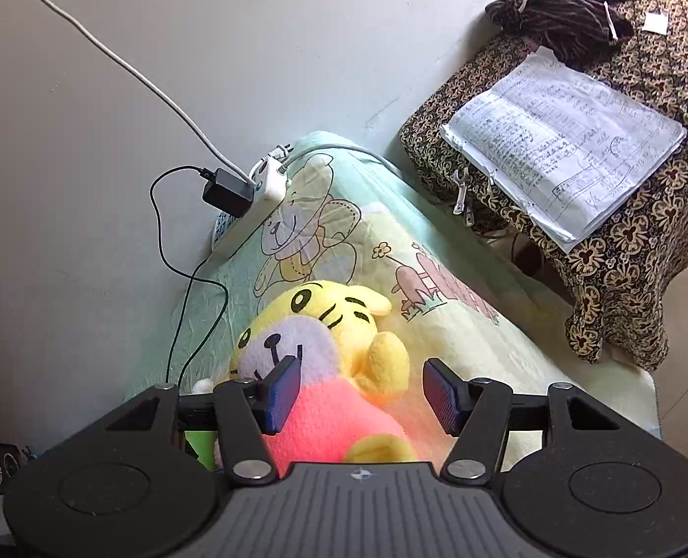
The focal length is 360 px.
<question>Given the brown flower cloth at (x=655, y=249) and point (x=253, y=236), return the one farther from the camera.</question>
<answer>Of the brown flower cloth at (x=655, y=249) and point (x=253, y=236), the more distant from the viewpoint is point (x=253, y=236).</answer>
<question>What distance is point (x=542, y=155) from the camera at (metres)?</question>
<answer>Point (x=542, y=155) appears at a camera distance of 0.350 metres.</answer>
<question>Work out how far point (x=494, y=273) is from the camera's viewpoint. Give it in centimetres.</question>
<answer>Point (x=494, y=273) appears at a camera distance of 55.9 centimetres.</answer>
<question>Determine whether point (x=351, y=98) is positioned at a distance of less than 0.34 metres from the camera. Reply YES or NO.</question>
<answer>NO</answer>
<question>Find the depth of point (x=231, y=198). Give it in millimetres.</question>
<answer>The z-distance from the camera to point (x=231, y=198) is 481 millimetres.</answer>
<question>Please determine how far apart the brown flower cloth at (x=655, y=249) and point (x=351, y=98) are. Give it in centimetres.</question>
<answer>Going straight from the brown flower cloth at (x=655, y=249) to point (x=351, y=98) covers 50.1 centimetres.</answer>
